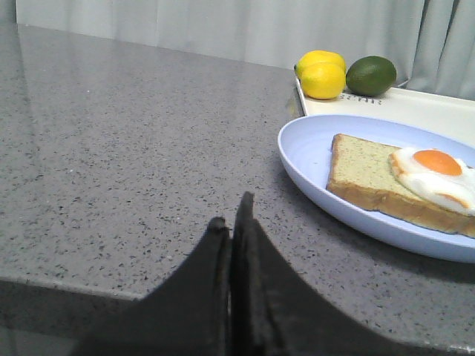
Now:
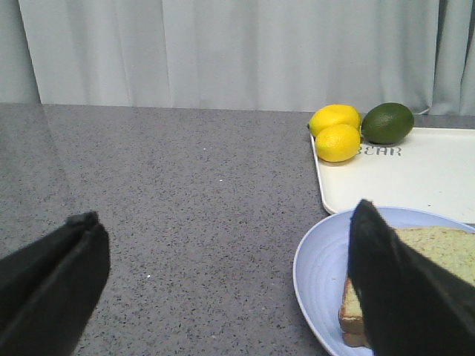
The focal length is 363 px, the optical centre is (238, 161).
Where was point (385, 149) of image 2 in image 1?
[366, 99]
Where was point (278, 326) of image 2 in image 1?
[257, 187]
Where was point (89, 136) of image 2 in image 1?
[66, 50]
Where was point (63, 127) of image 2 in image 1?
[38, 40]
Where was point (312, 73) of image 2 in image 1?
[301, 29]
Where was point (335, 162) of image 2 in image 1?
[318, 99]
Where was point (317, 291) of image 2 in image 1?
[299, 167]
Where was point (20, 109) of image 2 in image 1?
out of view
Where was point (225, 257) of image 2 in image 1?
[204, 140]
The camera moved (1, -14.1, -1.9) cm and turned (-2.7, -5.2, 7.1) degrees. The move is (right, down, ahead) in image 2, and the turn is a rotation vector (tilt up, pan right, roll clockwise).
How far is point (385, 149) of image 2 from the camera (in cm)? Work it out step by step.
In image 1: (366, 99)
Lens distortion: small
Corrected for the turn = (366, 99) rotated by (2.7, 5.2, -7.1) degrees = (396, 60)
Disparity in y = 60 - 149 = -89 px
Pixels from centre = 60 - 161 = -101 px
Depth = (focal length * move down - pixels from centre * move ahead) / disparity = (363 * (-14.1) - (-101) * (-1.9)) / (-89) = (-5118.3 - 191.9) / (-89) = -5310.2 / (-89) = 59.7 cm
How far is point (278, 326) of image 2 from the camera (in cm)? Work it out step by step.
In image 1: (257, 187)
Lens distortion: small
Corrected for the turn = (257, 187) rotated by (2.7, 5.2, -7.1) degrees = (292, 165)
Disparity in y = 165 - 326 = -161 px
Pixels from centre = 165 - 161 = 4 px
Depth = (focal length * move down - pixels from centre * move ahead) / disparity = (363 * (-14.1) - 4 * (-1.9)) / (-161) = (-5118.3 - (-7.6)) / (-161) = -5110.7 / (-161) = 31.7 cm
